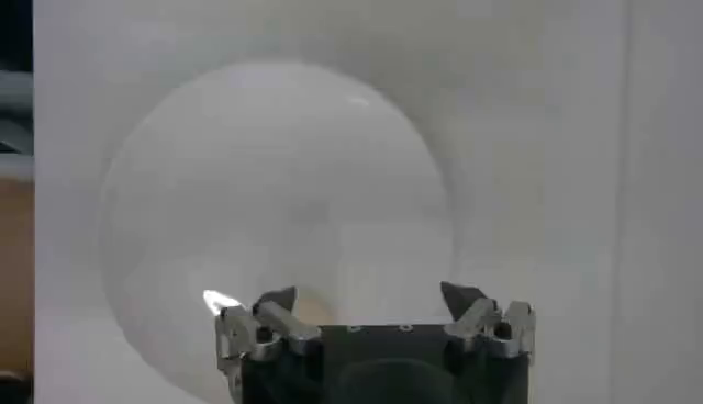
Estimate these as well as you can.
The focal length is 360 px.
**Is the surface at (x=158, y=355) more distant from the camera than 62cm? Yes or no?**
No

